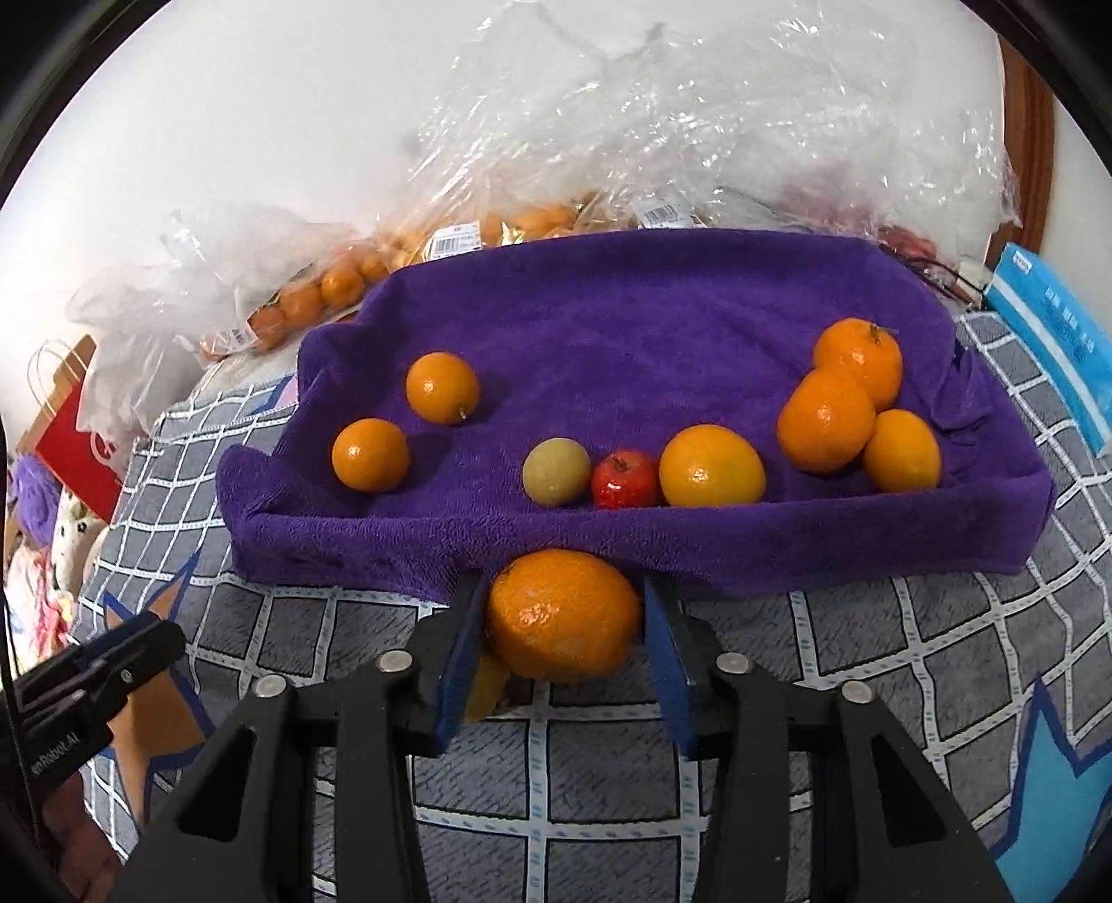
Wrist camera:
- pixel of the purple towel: [625, 312]
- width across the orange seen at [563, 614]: 39mm
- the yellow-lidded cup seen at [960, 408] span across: no yellow-lidded cup in view
